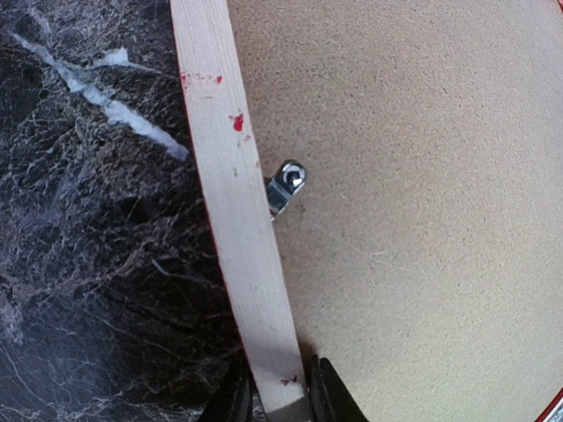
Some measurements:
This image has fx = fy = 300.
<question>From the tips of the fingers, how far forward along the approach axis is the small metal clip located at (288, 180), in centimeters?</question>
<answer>approximately 2.5cm</answer>
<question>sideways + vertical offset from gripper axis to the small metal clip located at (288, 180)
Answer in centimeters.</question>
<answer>right: 0.2cm; up: 5.9cm</answer>
